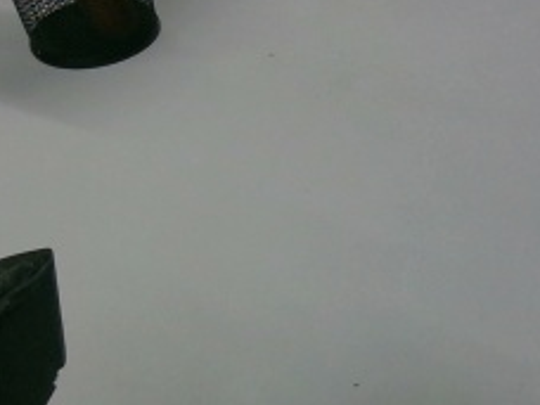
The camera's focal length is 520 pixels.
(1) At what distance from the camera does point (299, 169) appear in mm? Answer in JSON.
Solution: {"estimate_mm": 241}
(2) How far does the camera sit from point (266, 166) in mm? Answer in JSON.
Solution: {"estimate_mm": 242}
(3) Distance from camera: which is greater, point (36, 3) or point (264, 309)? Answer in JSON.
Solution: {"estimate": "point (36, 3)"}
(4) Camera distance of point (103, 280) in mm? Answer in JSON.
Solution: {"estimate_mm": 200}
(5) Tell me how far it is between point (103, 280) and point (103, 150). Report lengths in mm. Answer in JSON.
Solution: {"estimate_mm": 82}
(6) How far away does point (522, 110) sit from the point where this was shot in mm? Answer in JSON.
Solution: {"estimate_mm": 265}
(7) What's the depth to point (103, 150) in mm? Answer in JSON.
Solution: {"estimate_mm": 257}
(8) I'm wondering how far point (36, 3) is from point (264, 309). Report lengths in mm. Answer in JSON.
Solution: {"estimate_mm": 218}
